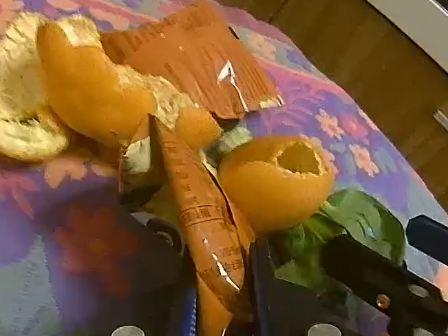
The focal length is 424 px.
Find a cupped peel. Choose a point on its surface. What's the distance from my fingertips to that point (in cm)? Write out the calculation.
Where the fingertips would meet: pixel (228, 260), depth ≈ 13.1 cm
Cupped peel: pixel (277, 177), depth ≈ 15.7 cm
Forward = object depth - fingertip depth = 15.7 - 13.1 = 2.6 cm
Right of the fingertips ≈ 1.8 cm
Down from the fingertips ≈ -2.5 cm
Total distance = √(forward² + right² + down²) = √(2.6² + 1.8² + (-2.5)²) = 4.0 cm
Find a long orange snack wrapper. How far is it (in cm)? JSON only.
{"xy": [212, 239], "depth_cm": 11.1}
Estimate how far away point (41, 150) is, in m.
0.150
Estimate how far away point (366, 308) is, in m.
0.197
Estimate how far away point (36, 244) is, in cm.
13.8
